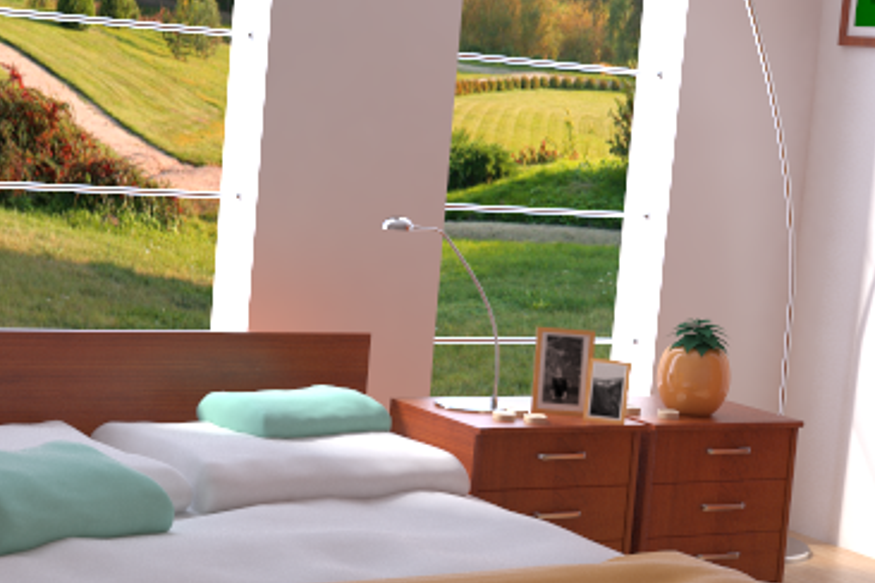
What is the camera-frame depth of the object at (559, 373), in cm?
475.4
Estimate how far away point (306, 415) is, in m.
4.411
